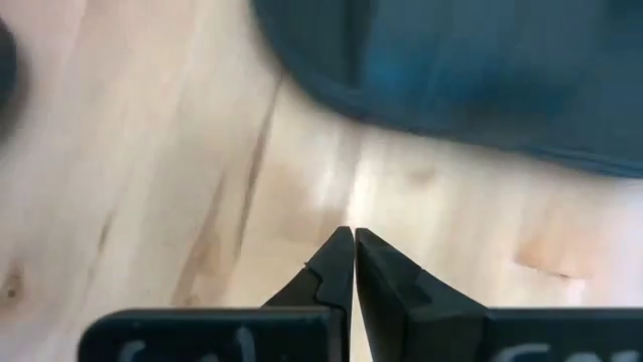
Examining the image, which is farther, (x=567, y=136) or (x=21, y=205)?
(x=567, y=136)

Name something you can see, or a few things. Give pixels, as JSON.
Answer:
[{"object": "black slide", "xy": [453, 69]}]

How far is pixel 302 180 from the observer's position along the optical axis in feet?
0.491

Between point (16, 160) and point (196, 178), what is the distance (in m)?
0.071

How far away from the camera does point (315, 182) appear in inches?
5.93

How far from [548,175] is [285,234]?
0.455 feet

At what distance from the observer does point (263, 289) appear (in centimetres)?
14.6

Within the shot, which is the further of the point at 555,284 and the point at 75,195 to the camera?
the point at 555,284

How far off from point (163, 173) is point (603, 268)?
22.6 centimetres

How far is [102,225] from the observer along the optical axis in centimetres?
13.7

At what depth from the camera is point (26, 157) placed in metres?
0.133

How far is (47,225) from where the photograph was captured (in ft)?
0.438

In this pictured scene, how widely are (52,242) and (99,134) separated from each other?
49 millimetres

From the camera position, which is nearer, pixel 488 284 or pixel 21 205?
pixel 21 205

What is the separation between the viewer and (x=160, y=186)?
140mm

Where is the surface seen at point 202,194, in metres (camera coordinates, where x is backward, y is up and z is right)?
(-0.143, -0.005, -0.054)

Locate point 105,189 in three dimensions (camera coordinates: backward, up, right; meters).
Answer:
(-0.137, -0.002, -0.093)

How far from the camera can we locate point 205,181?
14.3 cm
